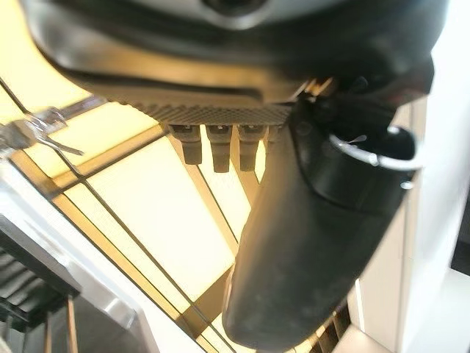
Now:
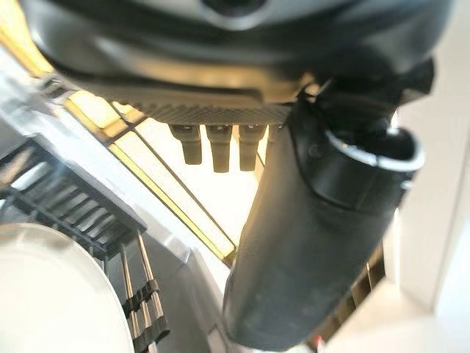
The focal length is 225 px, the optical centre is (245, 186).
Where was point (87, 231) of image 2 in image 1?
[9, 297]
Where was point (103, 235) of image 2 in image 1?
[28, 302]
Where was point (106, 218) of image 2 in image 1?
[33, 282]
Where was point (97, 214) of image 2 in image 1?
[22, 278]
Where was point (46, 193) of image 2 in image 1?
out of view
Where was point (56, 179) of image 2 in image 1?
out of view
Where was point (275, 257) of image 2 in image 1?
on the gripper
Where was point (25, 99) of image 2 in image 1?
out of view
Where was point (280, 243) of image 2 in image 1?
on the gripper
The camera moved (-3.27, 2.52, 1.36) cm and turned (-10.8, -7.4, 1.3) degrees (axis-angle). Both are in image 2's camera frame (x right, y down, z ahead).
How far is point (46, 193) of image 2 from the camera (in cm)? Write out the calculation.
Match in image 1: out of view, so can't triangulate
Depth by eye ≈ 32.6 cm
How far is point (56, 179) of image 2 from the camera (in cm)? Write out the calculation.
Match in image 1: out of view, so can't triangulate
Depth by eye ≈ 32.8 cm
